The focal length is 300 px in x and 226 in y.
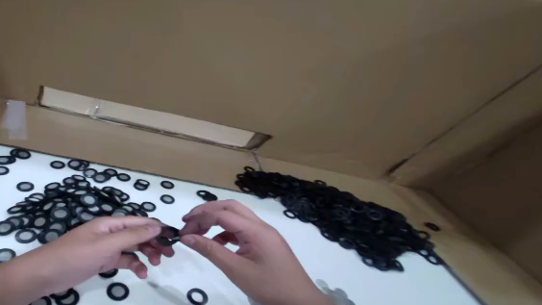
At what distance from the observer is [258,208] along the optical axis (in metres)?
0.563

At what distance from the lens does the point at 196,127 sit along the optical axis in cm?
71.9

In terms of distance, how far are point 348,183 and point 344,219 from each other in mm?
215

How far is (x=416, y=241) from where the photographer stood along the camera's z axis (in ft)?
2.181

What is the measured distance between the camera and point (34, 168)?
368 mm

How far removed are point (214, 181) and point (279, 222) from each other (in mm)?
142

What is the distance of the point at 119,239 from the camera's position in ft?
0.735

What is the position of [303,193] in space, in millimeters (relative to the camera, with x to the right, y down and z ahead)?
(55, 100, 630)

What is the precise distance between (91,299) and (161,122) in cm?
52.2

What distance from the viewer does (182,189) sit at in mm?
502

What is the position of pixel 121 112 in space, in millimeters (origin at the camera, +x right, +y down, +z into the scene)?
(-322, -128, 643)

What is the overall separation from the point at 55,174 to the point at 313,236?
43.8cm

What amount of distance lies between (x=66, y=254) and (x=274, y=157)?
0.588 m

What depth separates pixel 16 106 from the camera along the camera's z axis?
45.3 centimetres

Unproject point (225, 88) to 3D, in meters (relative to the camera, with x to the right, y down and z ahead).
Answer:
(-0.084, -0.165, 0.620)

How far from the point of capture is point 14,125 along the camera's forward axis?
1.375 feet

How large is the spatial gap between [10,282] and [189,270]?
22.1cm

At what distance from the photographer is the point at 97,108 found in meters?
0.612
